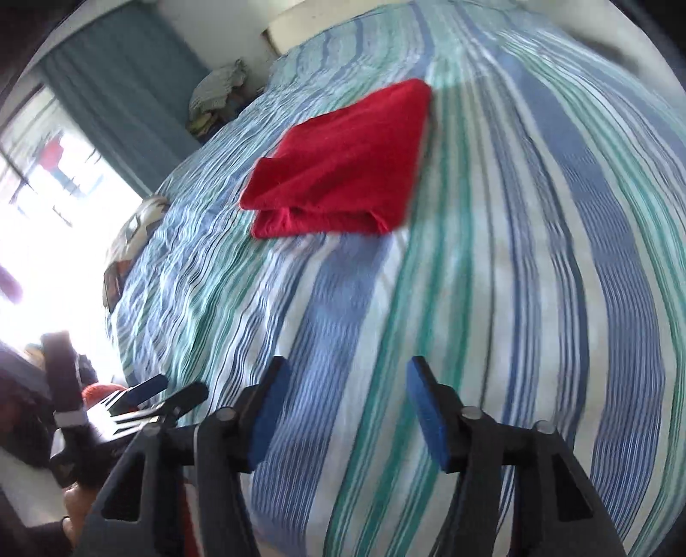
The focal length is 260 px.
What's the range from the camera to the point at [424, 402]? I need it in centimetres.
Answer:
8.9 cm
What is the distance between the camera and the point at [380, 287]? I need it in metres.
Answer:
0.173 m
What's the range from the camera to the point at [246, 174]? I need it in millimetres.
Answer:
418 mm
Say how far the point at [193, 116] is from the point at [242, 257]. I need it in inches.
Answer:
85.6 in
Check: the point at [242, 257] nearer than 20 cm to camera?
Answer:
No
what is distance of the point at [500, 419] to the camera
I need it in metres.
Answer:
0.107 m
